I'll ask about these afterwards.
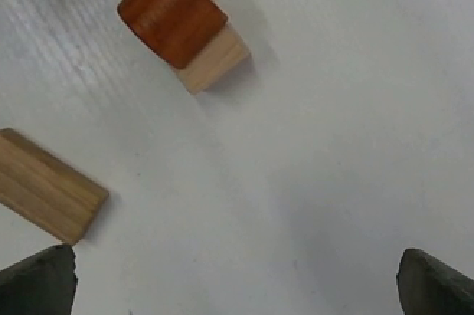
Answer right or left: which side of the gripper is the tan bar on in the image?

left

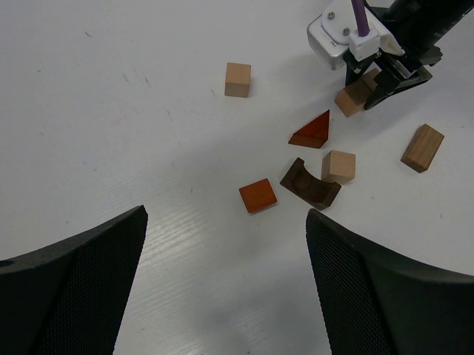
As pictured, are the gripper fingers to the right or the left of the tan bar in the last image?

left

